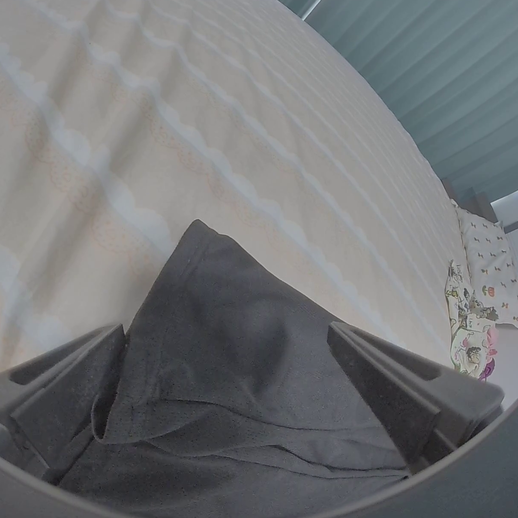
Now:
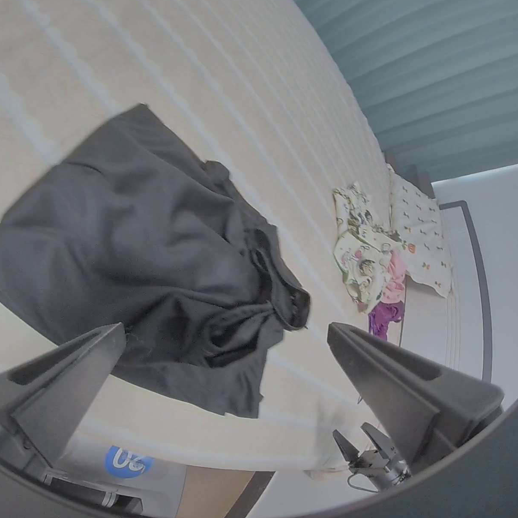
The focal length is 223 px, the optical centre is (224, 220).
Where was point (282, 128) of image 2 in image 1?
[418, 263]
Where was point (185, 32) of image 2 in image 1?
[347, 199]
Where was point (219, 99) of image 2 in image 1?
[391, 281]
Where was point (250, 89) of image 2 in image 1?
[397, 237]
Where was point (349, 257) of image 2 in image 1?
[460, 349]
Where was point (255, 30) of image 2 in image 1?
[363, 132]
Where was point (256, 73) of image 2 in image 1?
[391, 206]
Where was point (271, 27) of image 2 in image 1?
[362, 113]
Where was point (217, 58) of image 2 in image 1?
[373, 218]
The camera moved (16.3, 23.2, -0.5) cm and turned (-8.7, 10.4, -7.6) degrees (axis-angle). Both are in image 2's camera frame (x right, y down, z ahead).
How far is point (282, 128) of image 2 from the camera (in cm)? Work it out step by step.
Match in image 1: (418, 263)
Lens distortion: too large to triangulate
Depth by eye ≈ 38.2 cm
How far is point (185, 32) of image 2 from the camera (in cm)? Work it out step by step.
Match in image 1: (347, 199)
Lens distortion: too large to triangulate
Depth by eye ≈ 26.7 cm
